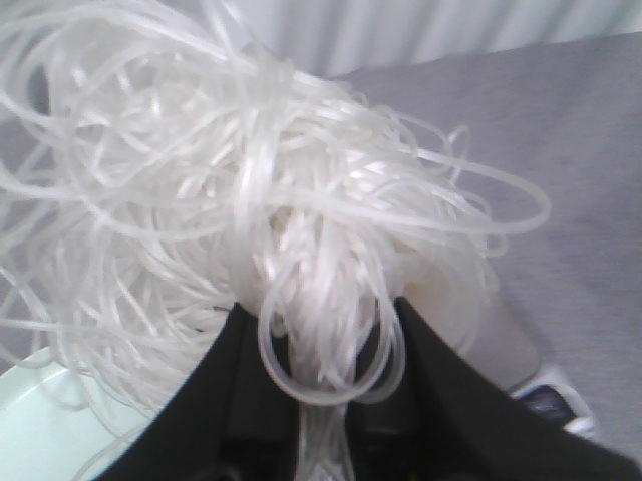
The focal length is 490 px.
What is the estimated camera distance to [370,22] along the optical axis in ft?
1.945

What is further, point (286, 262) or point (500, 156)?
point (500, 156)

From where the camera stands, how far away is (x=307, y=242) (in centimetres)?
10.0

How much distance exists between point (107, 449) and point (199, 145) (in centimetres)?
27.6

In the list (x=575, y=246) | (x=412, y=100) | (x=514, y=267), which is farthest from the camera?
(x=412, y=100)

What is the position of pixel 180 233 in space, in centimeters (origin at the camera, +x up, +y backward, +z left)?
(-0.4, -11.5, 3.3)

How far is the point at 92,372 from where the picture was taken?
0.508ft

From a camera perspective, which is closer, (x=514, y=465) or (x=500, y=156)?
(x=514, y=465)

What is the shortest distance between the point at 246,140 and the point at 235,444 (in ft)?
0.208

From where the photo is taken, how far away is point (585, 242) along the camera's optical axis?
0.507 meters

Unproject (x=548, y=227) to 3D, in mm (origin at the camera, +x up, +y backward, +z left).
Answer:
(-10, -511, -234)

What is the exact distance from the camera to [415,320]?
95 millimetres

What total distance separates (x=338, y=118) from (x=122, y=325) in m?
0.082

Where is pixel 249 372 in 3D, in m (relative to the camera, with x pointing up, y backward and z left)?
(-0.027, -0.085, 0.013)

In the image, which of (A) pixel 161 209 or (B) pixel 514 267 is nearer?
(A) pixel 161 209

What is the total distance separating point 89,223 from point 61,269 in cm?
2.5

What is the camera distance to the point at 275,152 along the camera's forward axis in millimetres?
107

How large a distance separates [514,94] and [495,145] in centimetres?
11.8

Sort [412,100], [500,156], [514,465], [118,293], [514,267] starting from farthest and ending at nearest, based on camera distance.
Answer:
[412,100] > [500,156] > [514,267] > [118,293] > [514,465]

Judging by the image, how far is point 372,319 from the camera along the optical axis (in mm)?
96

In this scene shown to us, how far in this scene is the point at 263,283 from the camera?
0.100 m

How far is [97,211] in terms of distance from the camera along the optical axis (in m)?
0.126

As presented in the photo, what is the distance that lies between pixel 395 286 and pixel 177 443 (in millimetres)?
52
